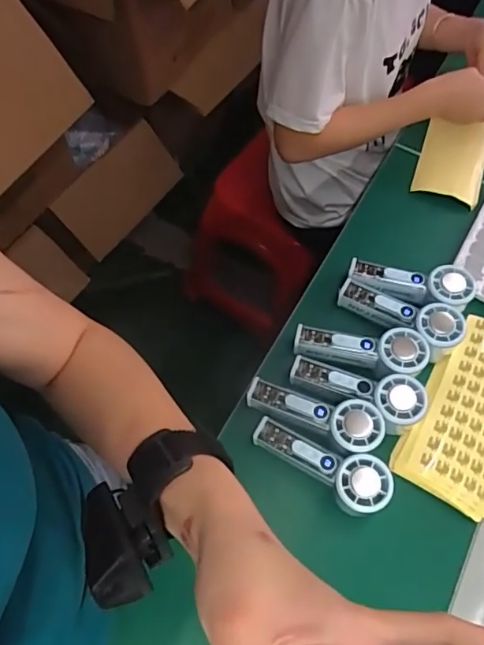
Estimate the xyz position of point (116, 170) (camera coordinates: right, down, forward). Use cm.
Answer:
(-31.7, -38.3, 130.1)

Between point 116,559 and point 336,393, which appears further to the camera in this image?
point 336,393

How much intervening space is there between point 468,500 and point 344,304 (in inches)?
10.50

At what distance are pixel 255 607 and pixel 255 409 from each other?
1.367 ft

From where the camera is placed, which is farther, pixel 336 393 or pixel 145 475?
pixel 336 393

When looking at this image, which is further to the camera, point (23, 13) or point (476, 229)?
point (23, 13)

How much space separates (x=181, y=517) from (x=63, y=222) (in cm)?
113.6

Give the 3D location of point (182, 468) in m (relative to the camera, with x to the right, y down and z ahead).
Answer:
(-0.031, 0.077, 0.271)

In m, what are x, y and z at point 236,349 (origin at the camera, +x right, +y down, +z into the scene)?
(-0.016, 0.073, 1.392)

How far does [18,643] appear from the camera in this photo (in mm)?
305

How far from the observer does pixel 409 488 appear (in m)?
0.593

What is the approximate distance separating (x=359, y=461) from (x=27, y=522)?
38.2cm

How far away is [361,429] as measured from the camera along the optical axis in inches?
21.93

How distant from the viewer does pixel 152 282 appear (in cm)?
147.5

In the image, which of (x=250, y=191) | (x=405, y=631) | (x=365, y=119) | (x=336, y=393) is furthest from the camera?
(x=250, y=191)

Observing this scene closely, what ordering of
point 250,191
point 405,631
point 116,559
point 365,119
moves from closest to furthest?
1. point 405,631
2. point 116,559
3. point 365,119
4. point 250,191

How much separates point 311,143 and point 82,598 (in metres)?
0.627

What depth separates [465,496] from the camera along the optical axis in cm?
56.5

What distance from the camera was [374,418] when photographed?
1.842 ft

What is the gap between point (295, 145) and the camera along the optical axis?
2.497 ft

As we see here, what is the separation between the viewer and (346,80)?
2.373 ft

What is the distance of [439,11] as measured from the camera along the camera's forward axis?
0.881 metres

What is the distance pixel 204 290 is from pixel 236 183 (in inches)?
16.42
